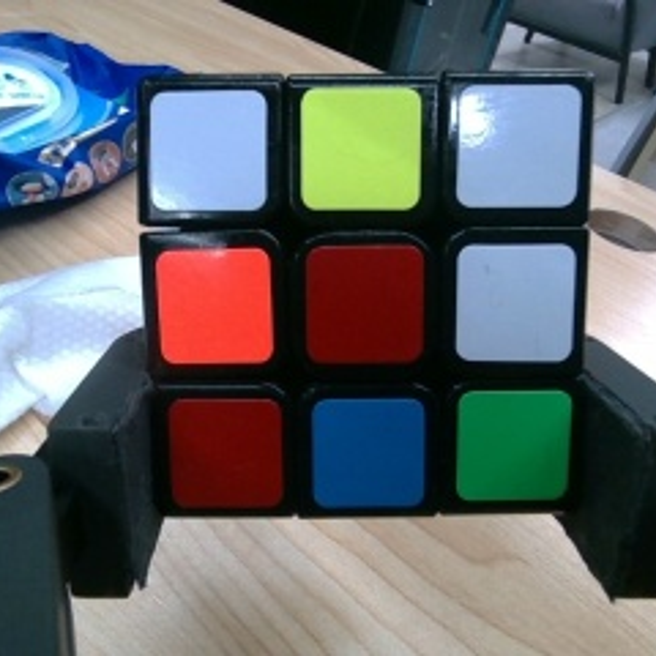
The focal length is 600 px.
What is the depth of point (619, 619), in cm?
17.3
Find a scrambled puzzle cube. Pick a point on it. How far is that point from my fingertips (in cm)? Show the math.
Where the fingertips would meet: pixel (348, 362), depth ≈ 11.2 cm
Scrambled puzzle cube: pixel (362, 293), depth ≈ 7.7 cm
Ahead = object depth - fingertip depth = 7.7 - 11.2 = -3.5 cm
Right of the fingertips ≈ -0.1 cm
Down from the fingertips ≈ -1.1 cm
Distance = √(ahead² + right² + down²) = √((-3.5)² + (-0.1)² + (-1.1)²) = 3.7 cm
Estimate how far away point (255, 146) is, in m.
0.075
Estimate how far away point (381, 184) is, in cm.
7.5
